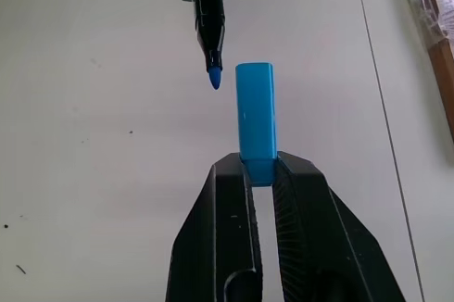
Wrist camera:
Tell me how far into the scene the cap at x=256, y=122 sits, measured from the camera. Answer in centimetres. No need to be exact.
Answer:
Approx. 10 centimetres.
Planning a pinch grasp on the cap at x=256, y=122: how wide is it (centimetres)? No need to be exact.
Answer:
Approx. 1 centimetre.
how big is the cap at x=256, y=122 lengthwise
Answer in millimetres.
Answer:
Approx. 35 millimetres.
